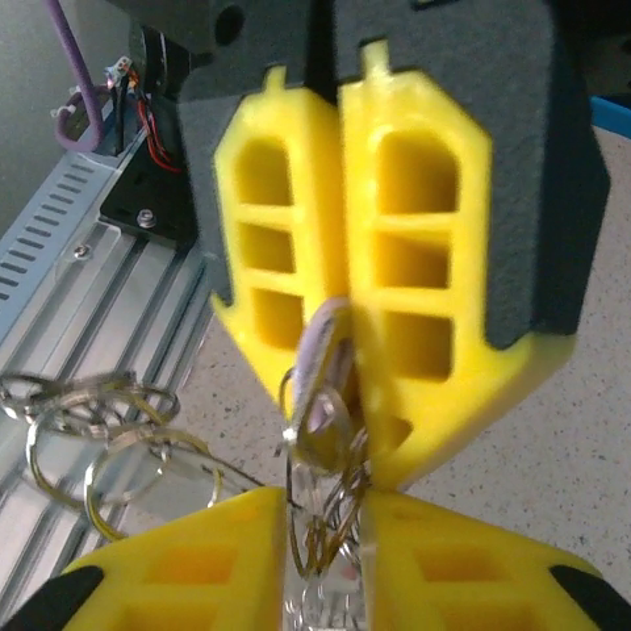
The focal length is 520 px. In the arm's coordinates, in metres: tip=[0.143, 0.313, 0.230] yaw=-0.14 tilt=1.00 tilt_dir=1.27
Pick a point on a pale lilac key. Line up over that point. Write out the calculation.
Pale lilac key: pixel (325, 347)
Spot straight below the gripper: (224, 581)
Offset right in the image ≈ -0.007 m (measured parallel to the ground, though from here the point appears right of the landing spot)
Offset up in the image ≈ 0.016 m
Image right, in the arm's axes = (cos(yaw), sin(yaw)) = (cos(-0.14), sin(-0.14)) = (0.990, -0.140)
Image up, in the arm's axes = (-sin(yaw), cos(yaw)) = (0.140, 0.990)
Move = offset right × image right + offset up × image up = -0.007 × (0.990, -0.140) + 0.016 × (0.140, 0.990) = (-0.005, 0.017) m
Target = tip + move = (0.143, 0.313) + (-0.005, 0.017) = (0.138, 0.330) m
Distance to move = √((-0.005)² + 0.017²) = 0.018 m
Lined up to begin with (within 0.02 m)? 0.018 < 0.02, so yes
